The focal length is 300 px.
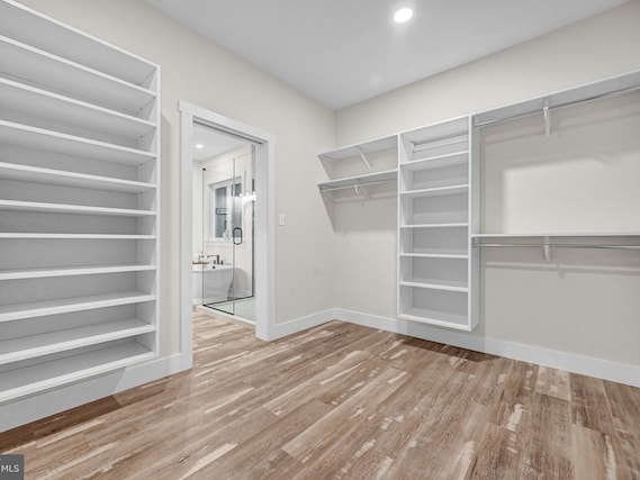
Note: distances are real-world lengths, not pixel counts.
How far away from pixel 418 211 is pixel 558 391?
179 centimetres

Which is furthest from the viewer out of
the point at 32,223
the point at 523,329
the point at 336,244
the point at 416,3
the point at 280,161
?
the point at 336,244

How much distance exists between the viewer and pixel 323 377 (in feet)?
7.39

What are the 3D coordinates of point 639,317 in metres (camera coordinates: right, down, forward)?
(2.20, 0.54, 2.19)

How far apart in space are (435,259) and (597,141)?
149cm

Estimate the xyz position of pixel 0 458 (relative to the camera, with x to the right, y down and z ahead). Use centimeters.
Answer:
(-148, 101, 131)

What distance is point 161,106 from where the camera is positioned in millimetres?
2166

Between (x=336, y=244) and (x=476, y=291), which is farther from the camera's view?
(x=336, y=244)

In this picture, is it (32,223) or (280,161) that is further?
(280,161)

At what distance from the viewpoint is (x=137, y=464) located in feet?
4.35

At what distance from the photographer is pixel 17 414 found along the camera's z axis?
1548 mm

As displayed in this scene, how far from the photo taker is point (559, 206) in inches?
96.8

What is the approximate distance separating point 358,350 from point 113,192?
7.78ft

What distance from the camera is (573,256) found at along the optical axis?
241 cm

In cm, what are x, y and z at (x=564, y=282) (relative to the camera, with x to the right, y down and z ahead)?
(190, 33, 244)

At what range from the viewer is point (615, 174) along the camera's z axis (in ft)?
7.40

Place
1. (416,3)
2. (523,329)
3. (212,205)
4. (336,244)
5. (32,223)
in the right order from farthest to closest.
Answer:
1. (212,205)
2. (336,244)
3. (523,329)
4. (416,3)
5. (32,223)

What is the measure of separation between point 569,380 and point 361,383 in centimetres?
152

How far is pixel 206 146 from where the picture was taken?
4910 millimetres

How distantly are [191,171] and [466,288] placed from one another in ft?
8.23

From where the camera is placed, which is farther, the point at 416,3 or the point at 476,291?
the point at 476,291

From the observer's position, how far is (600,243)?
2303mm

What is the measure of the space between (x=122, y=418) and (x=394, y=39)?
334 cm
